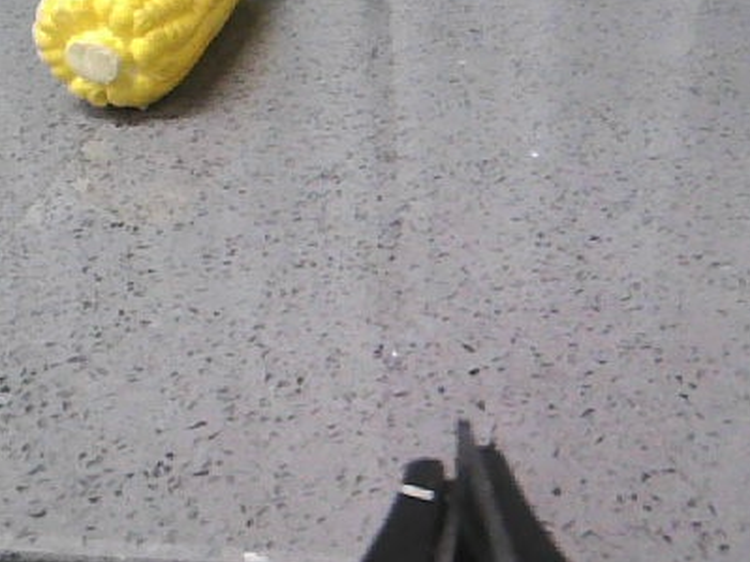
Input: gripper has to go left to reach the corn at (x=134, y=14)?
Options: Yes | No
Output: Yes
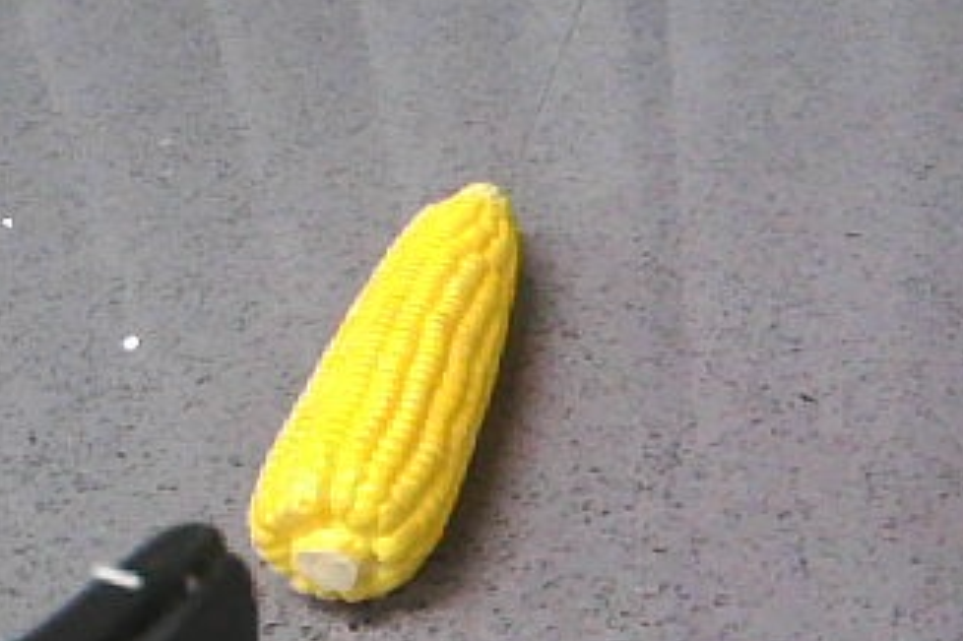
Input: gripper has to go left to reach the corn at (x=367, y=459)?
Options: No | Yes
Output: Yes
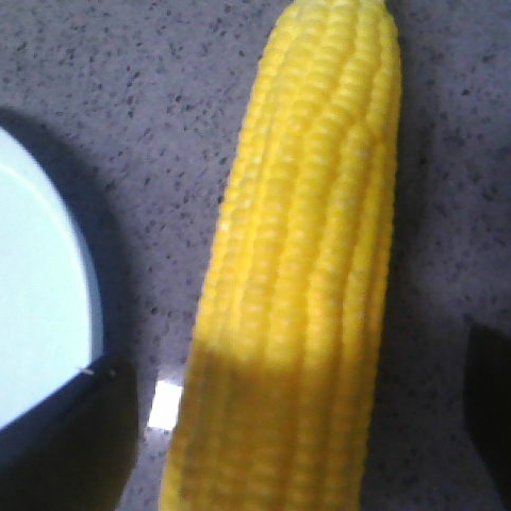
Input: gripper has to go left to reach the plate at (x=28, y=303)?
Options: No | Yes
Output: Yes
